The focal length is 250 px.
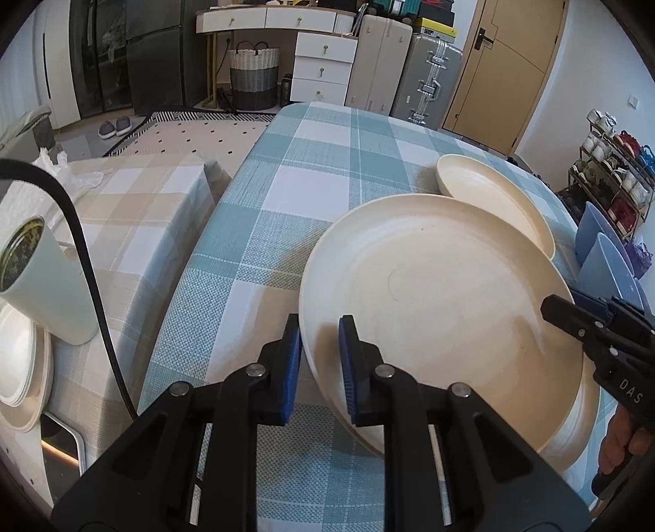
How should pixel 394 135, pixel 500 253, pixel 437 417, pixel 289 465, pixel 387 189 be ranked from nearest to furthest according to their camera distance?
pixel 437 417 < pixel 289 465 < pixel 500 253 < pixel 387 189 < pixel 394 135

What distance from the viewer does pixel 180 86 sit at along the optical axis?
57.56 inches

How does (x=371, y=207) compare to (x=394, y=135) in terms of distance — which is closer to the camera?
(x=371, y=207)

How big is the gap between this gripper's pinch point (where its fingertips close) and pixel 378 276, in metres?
0.078

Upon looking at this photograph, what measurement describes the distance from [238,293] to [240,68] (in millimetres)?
1970

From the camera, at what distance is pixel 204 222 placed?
476mm

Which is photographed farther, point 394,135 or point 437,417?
point 394,135

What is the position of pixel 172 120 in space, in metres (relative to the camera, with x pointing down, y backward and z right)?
(-1.115, -1.553, -1.193)

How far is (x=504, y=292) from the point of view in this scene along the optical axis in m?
0.173

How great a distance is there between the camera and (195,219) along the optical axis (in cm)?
43.7

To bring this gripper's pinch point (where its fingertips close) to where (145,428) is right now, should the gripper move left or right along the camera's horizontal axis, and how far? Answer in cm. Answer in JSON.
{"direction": "left", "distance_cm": 5.0}

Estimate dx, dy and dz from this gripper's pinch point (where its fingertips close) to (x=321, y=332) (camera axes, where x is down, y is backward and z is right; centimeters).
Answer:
(0.9, -1.5, 0.2)

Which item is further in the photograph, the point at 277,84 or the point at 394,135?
the point at 277,84

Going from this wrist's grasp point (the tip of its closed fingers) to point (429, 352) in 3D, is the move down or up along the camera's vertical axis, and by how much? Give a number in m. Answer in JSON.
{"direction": "down", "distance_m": 0.029}

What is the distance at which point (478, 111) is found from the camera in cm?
188.4

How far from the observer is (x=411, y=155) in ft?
1.268

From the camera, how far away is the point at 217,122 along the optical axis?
154.6 cm

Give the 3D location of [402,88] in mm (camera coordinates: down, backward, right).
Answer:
(-1259, -1473, 610)

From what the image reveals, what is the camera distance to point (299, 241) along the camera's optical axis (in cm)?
22.8

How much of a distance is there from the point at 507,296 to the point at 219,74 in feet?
8.333

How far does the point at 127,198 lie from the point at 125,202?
12 millimetres

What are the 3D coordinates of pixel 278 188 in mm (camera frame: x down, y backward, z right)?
(-78, -271, -46)

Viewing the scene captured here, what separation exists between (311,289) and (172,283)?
32.4cm

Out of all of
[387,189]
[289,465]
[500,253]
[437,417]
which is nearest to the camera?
[437,417]

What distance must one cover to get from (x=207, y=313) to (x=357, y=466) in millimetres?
154

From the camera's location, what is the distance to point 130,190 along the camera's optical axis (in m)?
0.383

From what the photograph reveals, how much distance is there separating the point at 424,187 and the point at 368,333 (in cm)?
25.5
